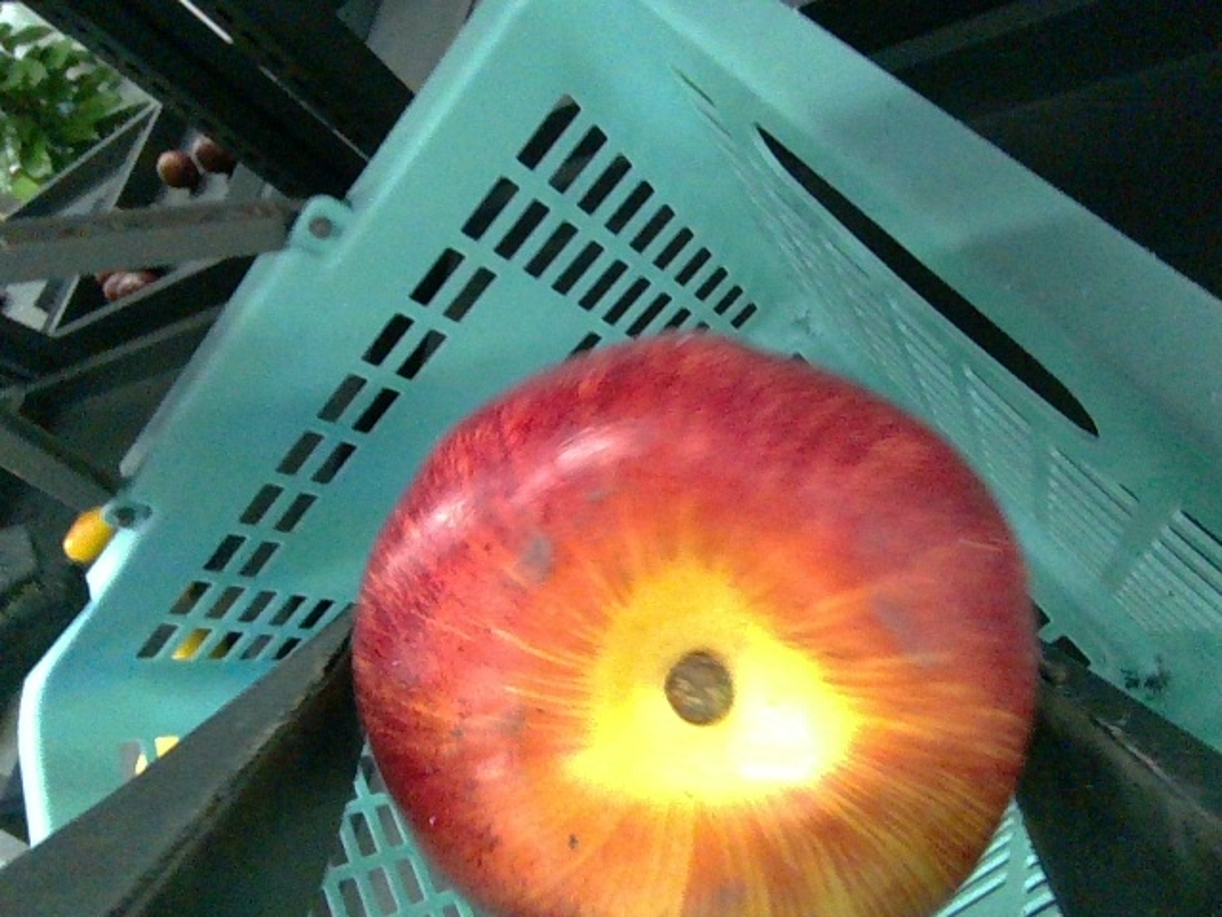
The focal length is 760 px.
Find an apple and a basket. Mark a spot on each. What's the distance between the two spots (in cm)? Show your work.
Apple: pixel (694, 639), depth: about 6.9 cm
Basket: pixel (604, 172), depth: about 28.2 cm
Difference across the image: about 12.5 cm
Depth difference = 28.2 - 6.9 = 21.3 cm
Distance = sqrt(difference across the image^2 + depth difference^2) = sqrt(12.5^2 + 21.3^2) = 24.7 cm
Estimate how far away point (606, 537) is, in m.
0.067
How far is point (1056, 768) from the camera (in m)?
0.080
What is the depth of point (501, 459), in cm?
7.1
